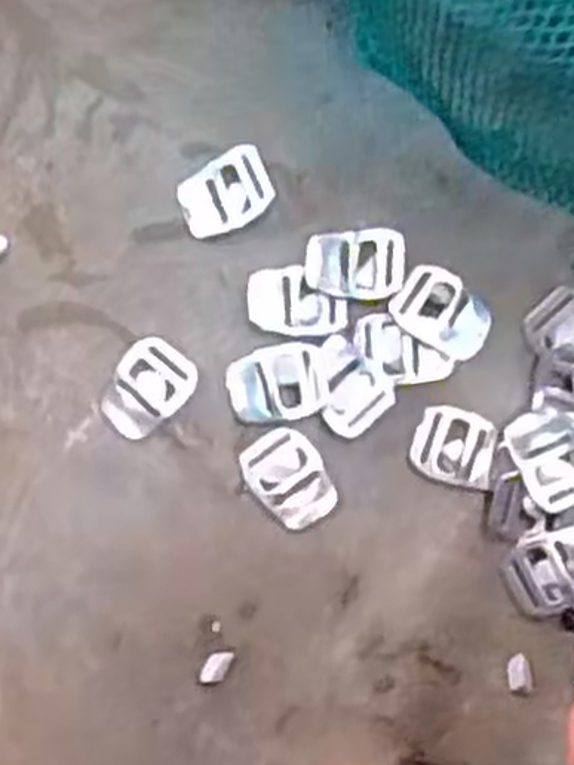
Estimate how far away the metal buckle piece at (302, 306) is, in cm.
44.7
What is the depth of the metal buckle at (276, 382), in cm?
44.7
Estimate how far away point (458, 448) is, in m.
0.438
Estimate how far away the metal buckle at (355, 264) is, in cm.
44.6
